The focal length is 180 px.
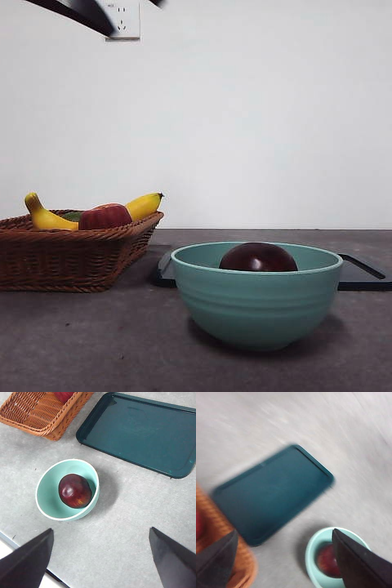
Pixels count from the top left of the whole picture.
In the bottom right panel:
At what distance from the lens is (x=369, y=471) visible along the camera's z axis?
50.9 cm

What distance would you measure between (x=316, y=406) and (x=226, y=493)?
1.378ft

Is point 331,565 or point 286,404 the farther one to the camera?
point 286,404

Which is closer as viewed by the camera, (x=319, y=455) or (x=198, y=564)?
(x=198, y=564)

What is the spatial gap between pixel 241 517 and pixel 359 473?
322 mm

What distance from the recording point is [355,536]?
0.349 meters

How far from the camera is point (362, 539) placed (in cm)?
40.5

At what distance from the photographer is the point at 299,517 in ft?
1.338

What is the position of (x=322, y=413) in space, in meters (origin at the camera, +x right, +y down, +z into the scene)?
(0.093, -0.250, 0.608)

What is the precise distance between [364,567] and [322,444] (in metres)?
0.485

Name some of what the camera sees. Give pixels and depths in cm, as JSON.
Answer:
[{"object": "plum", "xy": [328, 560], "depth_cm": 32.1}]

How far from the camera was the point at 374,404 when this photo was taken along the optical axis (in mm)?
672

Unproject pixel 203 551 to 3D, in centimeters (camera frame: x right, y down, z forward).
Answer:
(-4.5, 3.1, 9.1)

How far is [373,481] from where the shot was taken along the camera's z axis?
19.39 inches

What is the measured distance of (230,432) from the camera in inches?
19.94

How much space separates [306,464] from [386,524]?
236mm

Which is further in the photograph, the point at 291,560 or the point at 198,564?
the point at 291,560

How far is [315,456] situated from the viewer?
1.661 ft
